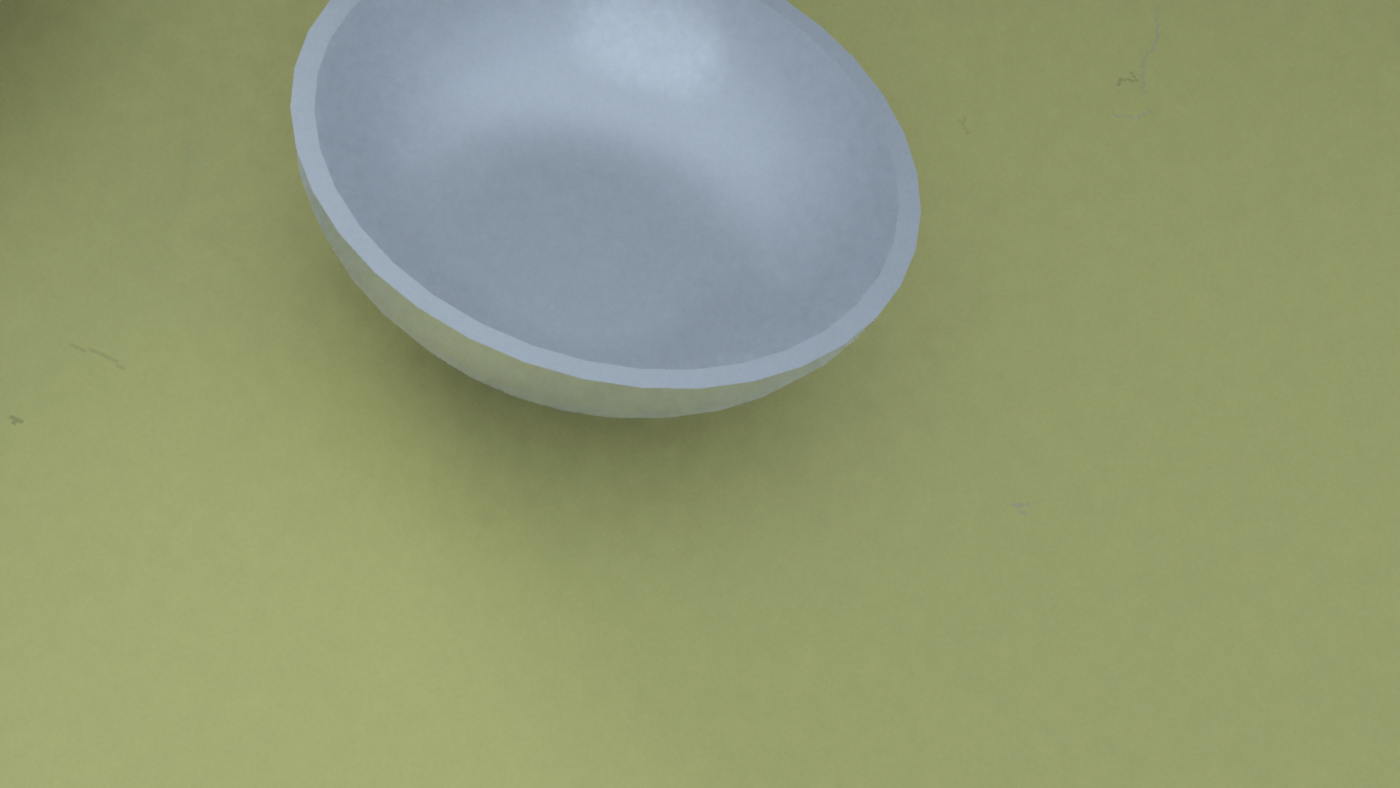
Looking at pixel x=1279, y=739 and pixel x=937, y=5, the camera sits closer to pixel x=1279, y=739.
Looking at pixel x=583, y=118 and pixel x=336, y=573, the camera sits closer to pixel x=336, y=573.
From where the picture was taken, the bowl at x=607, y=191 is about 397 millimeters away.
